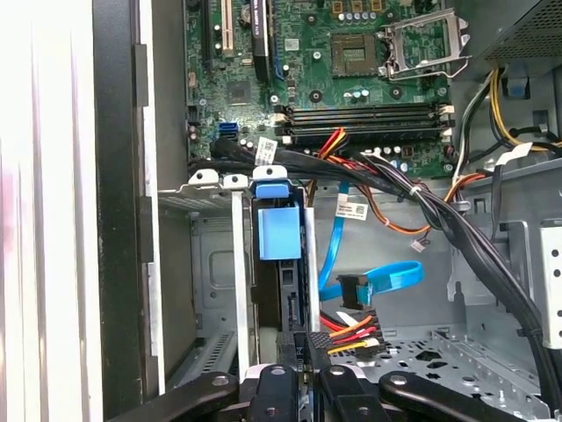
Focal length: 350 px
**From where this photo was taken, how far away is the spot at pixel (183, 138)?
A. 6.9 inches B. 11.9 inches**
B

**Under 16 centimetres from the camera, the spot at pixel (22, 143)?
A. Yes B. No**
B

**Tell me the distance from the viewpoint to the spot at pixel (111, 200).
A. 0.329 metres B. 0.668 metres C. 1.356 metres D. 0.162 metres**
D

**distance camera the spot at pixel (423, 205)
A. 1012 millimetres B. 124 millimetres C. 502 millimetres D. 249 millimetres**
D

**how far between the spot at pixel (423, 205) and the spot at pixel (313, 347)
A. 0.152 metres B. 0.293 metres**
A

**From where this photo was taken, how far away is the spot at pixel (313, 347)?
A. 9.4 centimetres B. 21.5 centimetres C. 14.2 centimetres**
C

